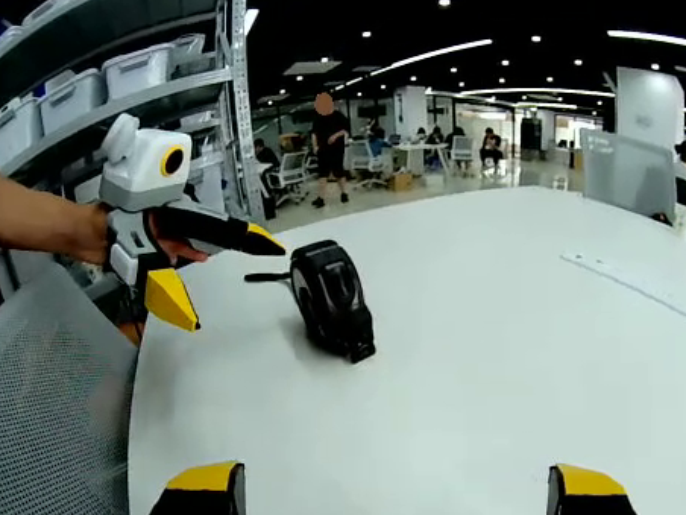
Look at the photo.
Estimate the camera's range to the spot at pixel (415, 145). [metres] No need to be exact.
4.92 m

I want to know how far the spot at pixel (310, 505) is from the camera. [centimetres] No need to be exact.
14 cm

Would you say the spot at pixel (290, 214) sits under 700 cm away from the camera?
yes

